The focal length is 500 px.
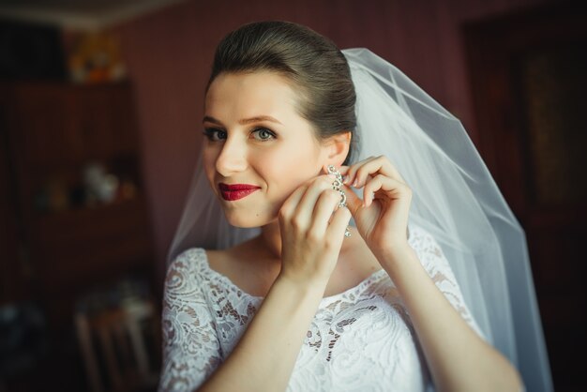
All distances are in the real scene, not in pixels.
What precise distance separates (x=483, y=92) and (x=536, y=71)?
0.37 metres

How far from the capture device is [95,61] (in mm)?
5250

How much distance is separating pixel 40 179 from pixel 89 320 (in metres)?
1.68

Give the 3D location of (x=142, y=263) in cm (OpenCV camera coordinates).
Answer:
(-161, 72, 536)

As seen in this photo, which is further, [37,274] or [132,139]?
[132,139]

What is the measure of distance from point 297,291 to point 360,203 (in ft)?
0.98

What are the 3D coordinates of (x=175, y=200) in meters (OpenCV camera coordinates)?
(-1.24, 0.04, 5.29)

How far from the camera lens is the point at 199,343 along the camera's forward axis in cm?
120

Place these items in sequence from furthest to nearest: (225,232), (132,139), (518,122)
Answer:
(132,139), (518,122), (225,232)

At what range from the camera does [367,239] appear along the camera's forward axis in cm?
123

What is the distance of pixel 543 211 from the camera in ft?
11.9

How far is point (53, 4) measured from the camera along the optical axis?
16.2 feet

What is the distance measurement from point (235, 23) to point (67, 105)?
1.79 meters

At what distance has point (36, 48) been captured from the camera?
4.76 m

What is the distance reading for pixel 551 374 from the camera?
333 cm

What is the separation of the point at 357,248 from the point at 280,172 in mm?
367

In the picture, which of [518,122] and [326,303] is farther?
[518,122]

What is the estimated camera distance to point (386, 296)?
1309 mm

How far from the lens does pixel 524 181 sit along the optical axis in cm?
362

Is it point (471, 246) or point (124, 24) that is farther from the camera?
point (124, 24)

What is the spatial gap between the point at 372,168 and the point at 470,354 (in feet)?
1.52

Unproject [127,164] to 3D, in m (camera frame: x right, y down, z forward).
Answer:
(-1.85, -0.35, 5.59)

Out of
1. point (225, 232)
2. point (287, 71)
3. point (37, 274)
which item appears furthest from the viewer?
point (37, 274)
